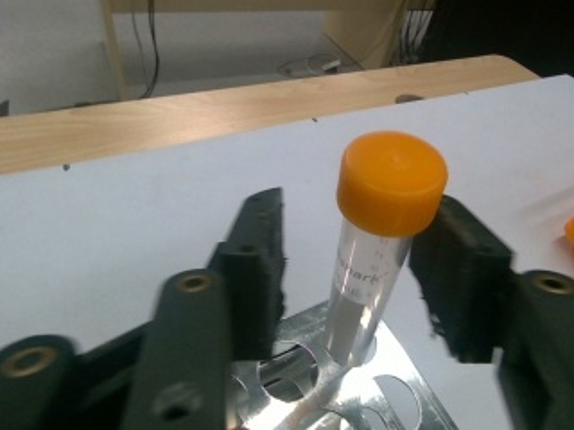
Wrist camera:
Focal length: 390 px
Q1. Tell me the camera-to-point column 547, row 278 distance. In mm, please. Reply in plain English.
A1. Looks like 69 millimetres.

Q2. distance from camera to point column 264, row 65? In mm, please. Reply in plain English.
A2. Around 1806 millimetres.

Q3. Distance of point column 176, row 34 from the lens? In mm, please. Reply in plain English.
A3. Approximately 1898 millimetres.

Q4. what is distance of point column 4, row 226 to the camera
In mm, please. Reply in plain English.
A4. I'd estimate 234 millimetres.

